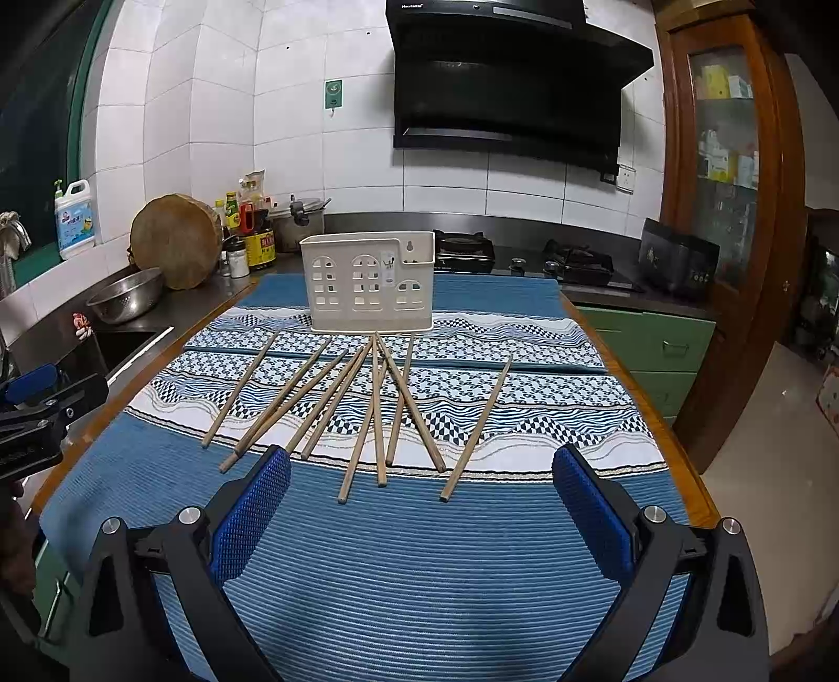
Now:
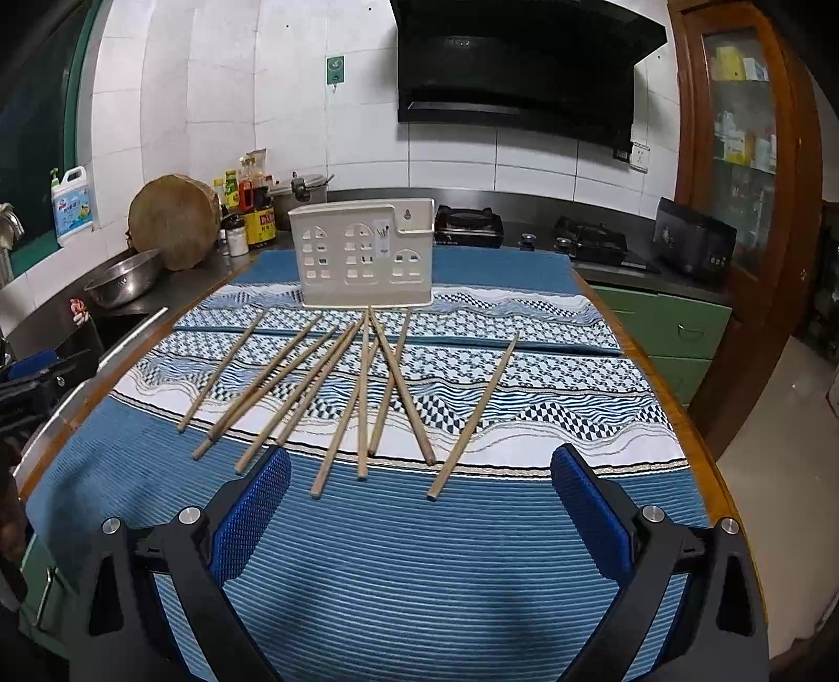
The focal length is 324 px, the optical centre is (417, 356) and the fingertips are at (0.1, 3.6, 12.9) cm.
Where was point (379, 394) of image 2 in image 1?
[392, 412]
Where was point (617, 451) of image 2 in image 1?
[602, 457]
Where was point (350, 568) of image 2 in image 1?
[376, 562]
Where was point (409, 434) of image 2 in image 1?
[420, 446]
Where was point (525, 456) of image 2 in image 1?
[522, 462]
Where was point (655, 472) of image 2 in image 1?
[636, 474]
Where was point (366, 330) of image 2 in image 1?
[374, 354]
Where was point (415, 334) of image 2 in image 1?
[419, 357]
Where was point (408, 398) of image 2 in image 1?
[417, 415]
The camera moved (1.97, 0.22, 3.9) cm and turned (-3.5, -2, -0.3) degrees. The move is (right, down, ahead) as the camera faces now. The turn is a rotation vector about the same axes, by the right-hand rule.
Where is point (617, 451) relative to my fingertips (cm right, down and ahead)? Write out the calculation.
Match in image 1: (602, 457)
Lens distortion: too large to triangulate
Depth by eye ~ 23.4 cm
Right of the camera ~ 17.4 cm
Down from the camera ~ 8.3 cm
From the fingertips = (right, down, depth) - fingertips = (17.4, 8.3, 23.4) - (0.1, 3.6, 12.9) = (17.3, 4.7, 10.5) cm
Between the fingers? no
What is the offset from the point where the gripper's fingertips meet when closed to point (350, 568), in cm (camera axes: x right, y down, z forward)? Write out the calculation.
Match in image 1: (376, 562)
Lens distortion: too large to triangulate
Depth by eye ~ 16.7 cm
Right of the camera ~ -4.2 cm
Down from the camera ~ 13.1 cm
From the fingertips = (right, down, depth) - fingertips = (-4.2, 13.1, 16.7) - (0.1, 3.6, 12.9) = (-4.3, 9.5, 3.8) cm
Between the fingers? no
